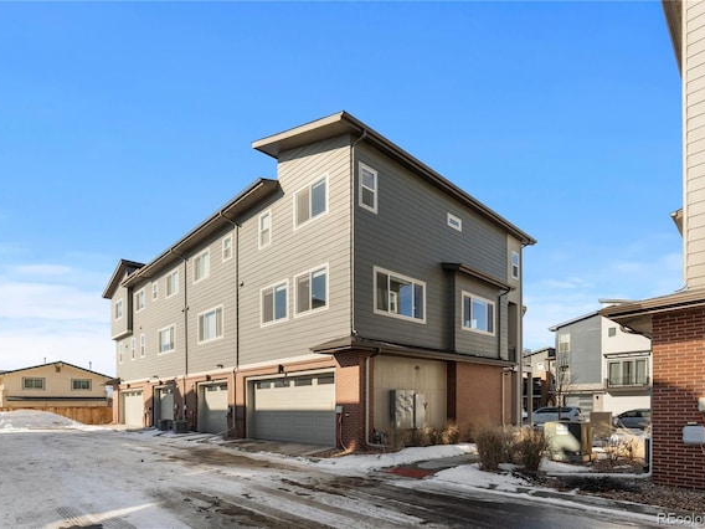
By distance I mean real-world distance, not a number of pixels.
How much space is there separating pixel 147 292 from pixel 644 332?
3108cm

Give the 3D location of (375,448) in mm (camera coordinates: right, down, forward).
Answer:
(698, 5635, 17084)

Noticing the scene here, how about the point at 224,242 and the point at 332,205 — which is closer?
the point at 332,205

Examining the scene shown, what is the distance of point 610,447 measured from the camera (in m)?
15.0

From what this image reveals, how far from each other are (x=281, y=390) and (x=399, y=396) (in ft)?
17.2

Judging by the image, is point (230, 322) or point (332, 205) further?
point (230, 322)

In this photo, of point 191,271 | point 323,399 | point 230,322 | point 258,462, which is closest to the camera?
point 258,462

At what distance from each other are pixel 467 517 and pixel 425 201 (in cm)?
1469

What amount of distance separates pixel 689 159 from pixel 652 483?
20.9 feet

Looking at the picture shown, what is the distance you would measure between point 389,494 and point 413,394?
28.3ft

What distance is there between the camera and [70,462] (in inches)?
662

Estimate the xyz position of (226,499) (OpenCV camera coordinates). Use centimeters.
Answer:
(-234, 437, 1032)

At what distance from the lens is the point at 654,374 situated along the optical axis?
432 inches

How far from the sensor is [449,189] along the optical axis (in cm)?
2319

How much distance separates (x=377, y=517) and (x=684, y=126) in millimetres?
9710

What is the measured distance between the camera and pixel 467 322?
23.5 metres

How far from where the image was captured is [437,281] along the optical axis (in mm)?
22269

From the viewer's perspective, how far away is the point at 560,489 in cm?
1079

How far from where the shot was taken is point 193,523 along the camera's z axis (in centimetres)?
851

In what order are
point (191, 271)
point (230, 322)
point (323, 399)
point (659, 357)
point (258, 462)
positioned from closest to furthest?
point (659, 357)
point (258, 462)
point (323, 399)
point (230, 322)
point (191, 271)

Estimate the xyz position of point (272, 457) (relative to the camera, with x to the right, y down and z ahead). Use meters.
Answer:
(-2.52, 6.05, 17.45)

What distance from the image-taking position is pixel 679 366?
1066 centimetres

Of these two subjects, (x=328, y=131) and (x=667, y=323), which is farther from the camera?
(x=328, y=131)
